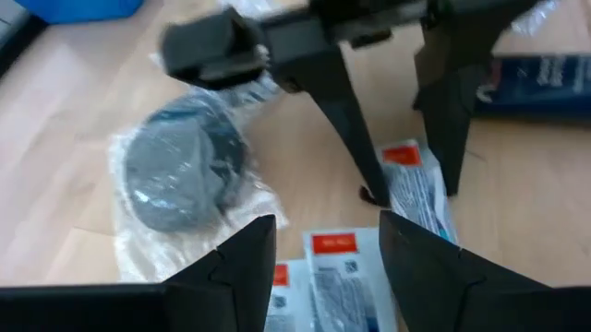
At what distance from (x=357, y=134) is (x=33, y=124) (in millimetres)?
282

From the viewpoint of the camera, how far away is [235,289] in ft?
0.197

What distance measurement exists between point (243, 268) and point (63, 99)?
0.947 ft

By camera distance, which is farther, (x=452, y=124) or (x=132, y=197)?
(x=132, y=197)

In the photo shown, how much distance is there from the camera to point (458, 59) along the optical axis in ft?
0.391

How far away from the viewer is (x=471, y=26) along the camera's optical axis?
11.1cm

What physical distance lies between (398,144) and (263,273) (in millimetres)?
104

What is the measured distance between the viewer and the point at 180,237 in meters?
0.162

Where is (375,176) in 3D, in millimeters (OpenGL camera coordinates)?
(35, -3, -135)

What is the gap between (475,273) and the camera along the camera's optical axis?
0.206ft

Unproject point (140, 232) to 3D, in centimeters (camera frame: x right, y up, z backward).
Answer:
(-9.0, -3.7, -17.1)

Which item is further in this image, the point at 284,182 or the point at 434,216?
the point at 284,182

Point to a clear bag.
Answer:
(180, 171)

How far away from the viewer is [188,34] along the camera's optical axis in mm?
121

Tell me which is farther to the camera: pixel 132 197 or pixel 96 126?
pixel 96 126

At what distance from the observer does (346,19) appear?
0.424ft

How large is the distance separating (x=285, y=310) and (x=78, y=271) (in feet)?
0.429

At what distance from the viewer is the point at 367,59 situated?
0.190 m
